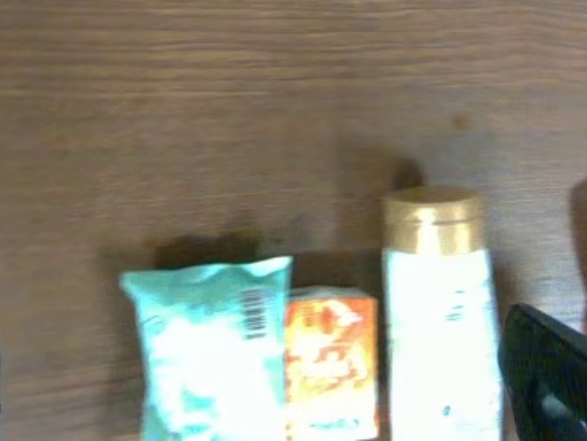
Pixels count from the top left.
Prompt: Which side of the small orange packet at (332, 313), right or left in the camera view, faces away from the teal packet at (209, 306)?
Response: Right

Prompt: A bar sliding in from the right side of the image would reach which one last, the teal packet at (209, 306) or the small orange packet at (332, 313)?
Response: The teal packet

